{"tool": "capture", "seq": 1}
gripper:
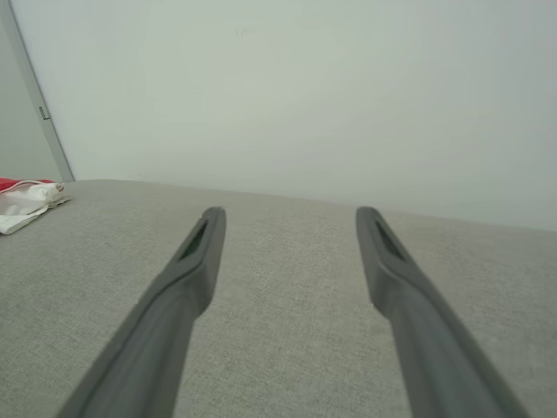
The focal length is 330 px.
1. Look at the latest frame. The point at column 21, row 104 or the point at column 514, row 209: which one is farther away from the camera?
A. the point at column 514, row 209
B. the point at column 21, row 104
B.
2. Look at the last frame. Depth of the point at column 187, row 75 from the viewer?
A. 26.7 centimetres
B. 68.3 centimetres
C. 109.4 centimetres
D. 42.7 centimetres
B.
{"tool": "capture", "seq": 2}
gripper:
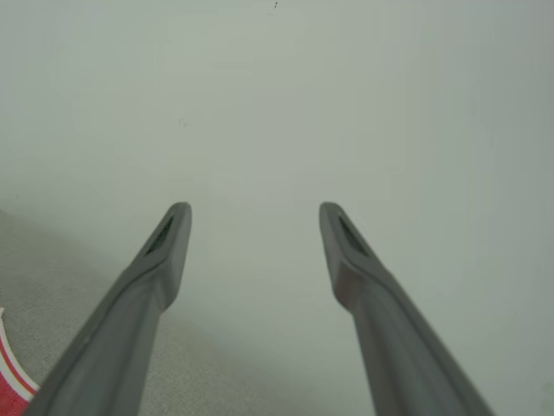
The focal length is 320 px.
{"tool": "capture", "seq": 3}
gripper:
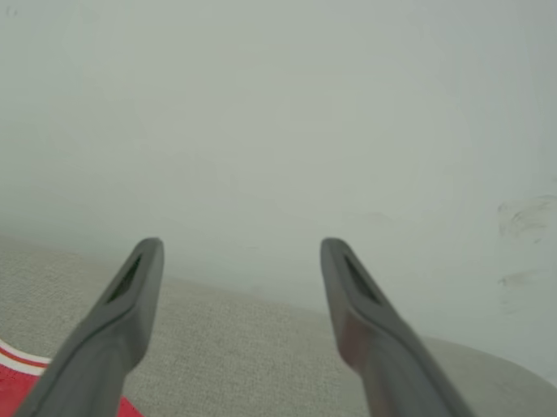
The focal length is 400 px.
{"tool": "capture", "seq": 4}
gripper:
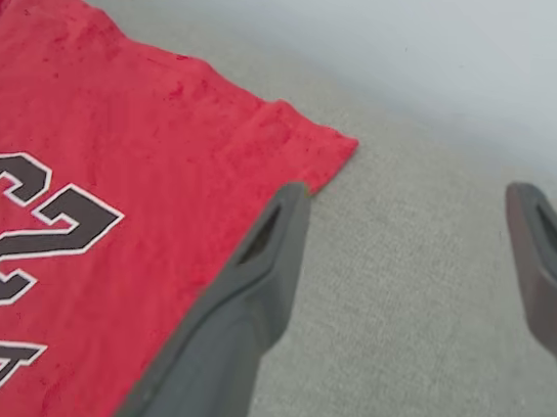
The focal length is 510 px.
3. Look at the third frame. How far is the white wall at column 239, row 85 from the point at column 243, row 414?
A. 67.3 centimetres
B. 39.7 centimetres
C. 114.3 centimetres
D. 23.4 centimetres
B.
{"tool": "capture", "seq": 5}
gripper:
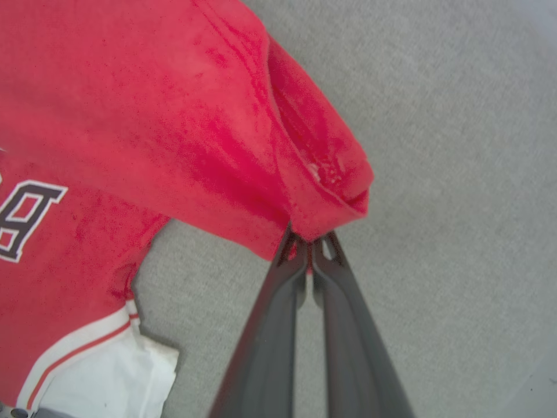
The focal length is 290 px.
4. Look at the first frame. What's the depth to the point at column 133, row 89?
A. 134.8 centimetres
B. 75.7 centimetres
B.
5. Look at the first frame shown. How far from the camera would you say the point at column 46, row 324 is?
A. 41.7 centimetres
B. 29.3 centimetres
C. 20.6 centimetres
B.
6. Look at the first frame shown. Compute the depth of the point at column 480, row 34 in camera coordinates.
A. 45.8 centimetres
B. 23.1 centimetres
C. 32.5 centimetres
A.
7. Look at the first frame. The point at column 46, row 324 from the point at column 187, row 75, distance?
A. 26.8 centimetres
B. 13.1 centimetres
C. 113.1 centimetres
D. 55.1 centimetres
D.
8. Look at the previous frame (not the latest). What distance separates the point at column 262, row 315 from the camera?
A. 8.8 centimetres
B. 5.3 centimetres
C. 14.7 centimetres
A.
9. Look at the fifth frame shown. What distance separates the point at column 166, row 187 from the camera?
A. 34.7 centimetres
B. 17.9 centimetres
B.
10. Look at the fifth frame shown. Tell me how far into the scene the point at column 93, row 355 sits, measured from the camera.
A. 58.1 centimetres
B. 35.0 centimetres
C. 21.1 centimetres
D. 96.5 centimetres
C.
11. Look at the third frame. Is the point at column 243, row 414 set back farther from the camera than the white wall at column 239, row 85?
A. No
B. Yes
A.
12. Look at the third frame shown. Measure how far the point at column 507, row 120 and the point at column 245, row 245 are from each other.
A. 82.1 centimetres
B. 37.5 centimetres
B.
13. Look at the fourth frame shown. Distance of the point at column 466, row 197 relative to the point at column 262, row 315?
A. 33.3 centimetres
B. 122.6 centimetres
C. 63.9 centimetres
A.
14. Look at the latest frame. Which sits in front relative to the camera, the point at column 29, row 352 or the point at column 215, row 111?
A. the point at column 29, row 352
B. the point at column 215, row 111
B.
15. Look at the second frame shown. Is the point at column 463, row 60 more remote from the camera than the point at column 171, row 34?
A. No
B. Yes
A.
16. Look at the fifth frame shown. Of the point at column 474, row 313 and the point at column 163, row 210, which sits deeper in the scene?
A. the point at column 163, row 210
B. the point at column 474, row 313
B.
